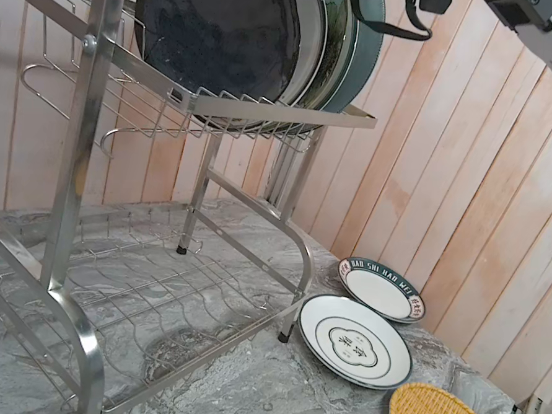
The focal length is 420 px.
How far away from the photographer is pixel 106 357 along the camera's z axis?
1.654 ft

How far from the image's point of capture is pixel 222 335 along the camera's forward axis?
59.2cm

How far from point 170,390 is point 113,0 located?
14.81 inches

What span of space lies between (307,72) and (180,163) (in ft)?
1.73

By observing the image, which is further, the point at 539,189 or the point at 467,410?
the point at 539,189

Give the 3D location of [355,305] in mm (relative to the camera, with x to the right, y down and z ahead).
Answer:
(147, 167, 732)

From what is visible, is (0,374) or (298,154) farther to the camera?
(298,154)

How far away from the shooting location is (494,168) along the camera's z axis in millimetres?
761

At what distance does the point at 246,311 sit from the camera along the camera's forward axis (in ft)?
2.15

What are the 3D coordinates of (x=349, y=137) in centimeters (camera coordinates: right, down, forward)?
(17.9, -15.0, 97.5)

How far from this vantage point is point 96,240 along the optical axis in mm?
684

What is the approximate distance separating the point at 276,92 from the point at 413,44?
0.60 m

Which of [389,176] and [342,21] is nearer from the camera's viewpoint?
[342,21]

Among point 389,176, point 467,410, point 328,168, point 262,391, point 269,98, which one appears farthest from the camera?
point 328,168

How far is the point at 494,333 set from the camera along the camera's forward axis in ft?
2.52

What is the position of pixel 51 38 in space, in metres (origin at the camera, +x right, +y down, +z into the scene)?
(-0.298, -0.214, 0.647)

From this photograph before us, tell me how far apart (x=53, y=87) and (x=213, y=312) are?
14.98 inches

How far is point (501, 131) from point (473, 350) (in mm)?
421

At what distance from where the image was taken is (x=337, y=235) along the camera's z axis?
1.01 m

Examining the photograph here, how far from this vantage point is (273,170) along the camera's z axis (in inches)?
42.69

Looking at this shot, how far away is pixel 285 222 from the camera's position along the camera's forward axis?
0.60m

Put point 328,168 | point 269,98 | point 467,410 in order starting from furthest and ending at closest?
1. point 328,168
2. point 467,410
3. point 269,98

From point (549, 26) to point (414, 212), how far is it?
2.101 feet
